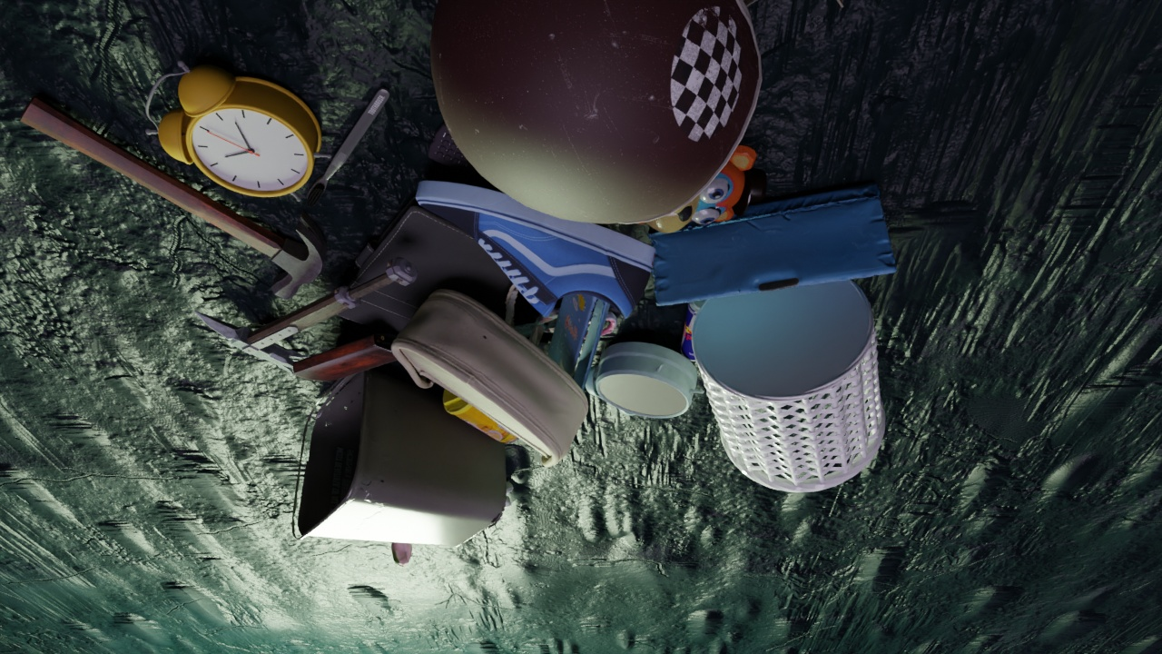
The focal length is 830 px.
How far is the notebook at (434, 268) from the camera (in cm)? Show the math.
Opposite edges: (355, 284), (510, 284)
Actual size parallel to the image plane ≈ 17.3 cm
Apparent size = 510 − 355 = 155 px
Depth = focal length × actual size ÷ apparent size = 830 × 17.3 ÷ 155 = 92.6 cm
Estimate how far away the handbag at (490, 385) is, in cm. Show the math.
Opposite edges: (409, 320), (580, 427)
Actual size parallel to the image plane ≈ 22.9 cm
Apparent size = √((580 − 409)² + (427 − 320)²) = 202 px
Depth = focal length × actual size ÷ apparent size = 830 × 22.9 ÷ 202 = 94.1 cm
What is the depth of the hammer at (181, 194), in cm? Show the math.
Opposite edges: (38, 98), (308, 283)
Actual size parallel to the image plane ≈ 32.7 cm
Apparent size = √((308 − 38)² + (283 − 98)²) = 327 px
Depth = focal length × actual size ÷ apparent size = 830 × 32.7 ÷ 327 = 83.0 cm
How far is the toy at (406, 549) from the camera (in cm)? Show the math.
Opposite edges: (393, 559), (511, 498)
Actual size parallel to the image plane ≈ 20.5 cm
Apparent size = √((511 − 393)² + (559 − 498)²) = 133 px
Depth = focal length × actual size ÷ apparent size = 830 × 20.5 ÷ 133 = 127.9 cm
